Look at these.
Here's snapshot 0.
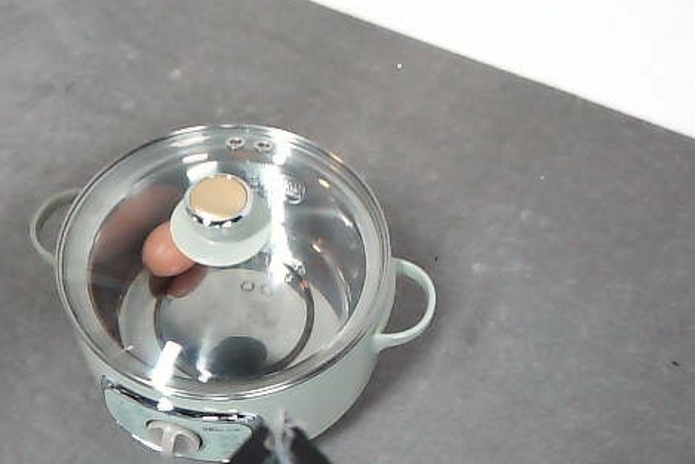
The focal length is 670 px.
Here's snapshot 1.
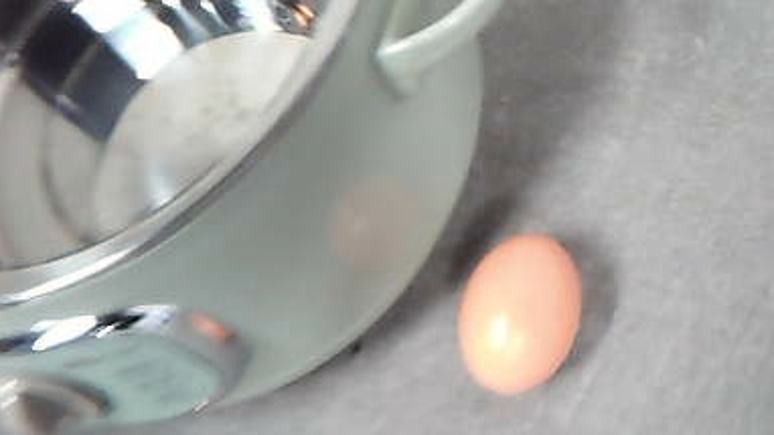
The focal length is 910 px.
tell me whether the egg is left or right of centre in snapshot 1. right
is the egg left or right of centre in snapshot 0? left
